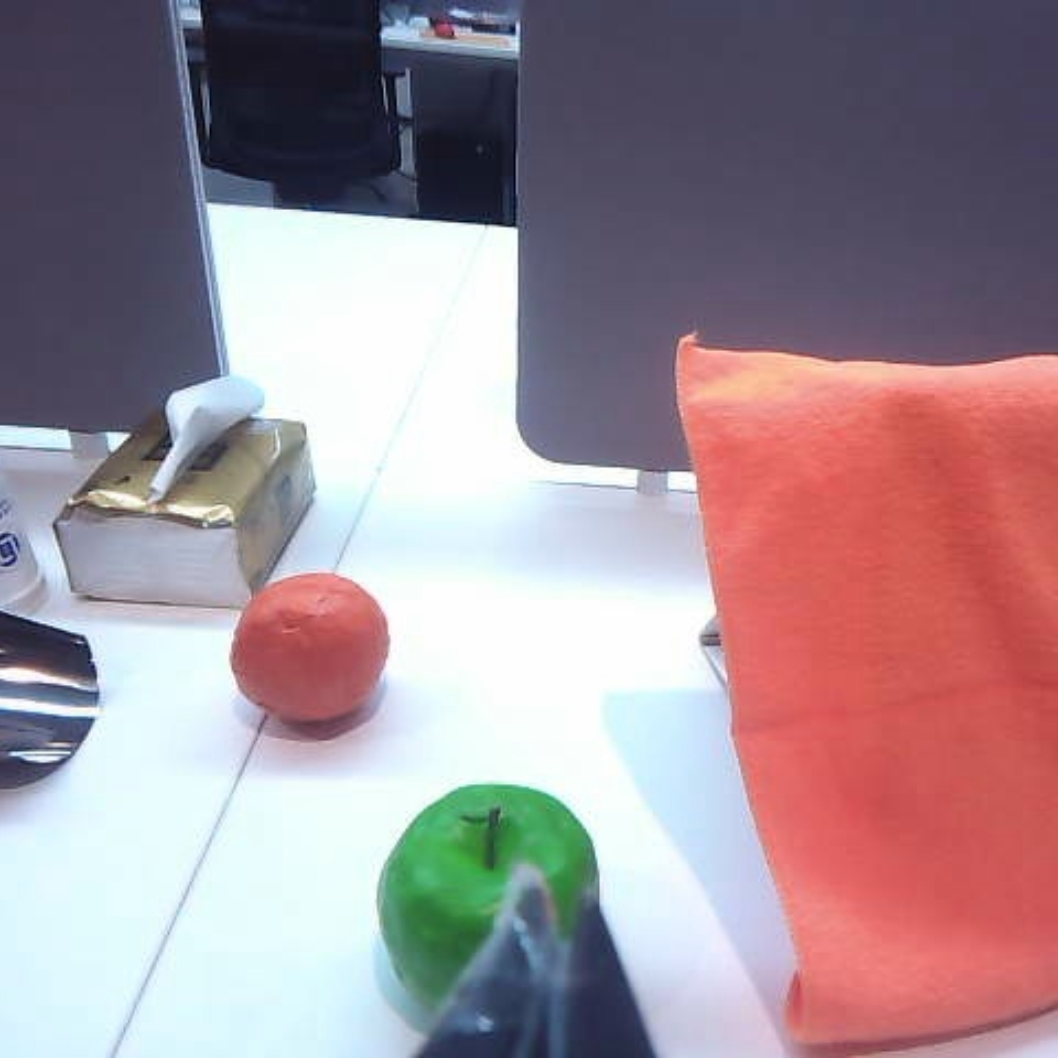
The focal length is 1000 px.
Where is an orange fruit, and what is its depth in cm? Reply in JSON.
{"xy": [314, 649], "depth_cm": 46.3}
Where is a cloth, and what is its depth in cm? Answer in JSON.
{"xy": [1010, 660], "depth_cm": 38.2}
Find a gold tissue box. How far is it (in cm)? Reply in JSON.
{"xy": [184, 514], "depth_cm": 55.0}
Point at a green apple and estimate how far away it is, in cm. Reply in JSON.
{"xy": [486, 878], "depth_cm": 34.9}
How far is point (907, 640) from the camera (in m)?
0.375
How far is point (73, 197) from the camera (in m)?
0.620
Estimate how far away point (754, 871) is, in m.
0.444
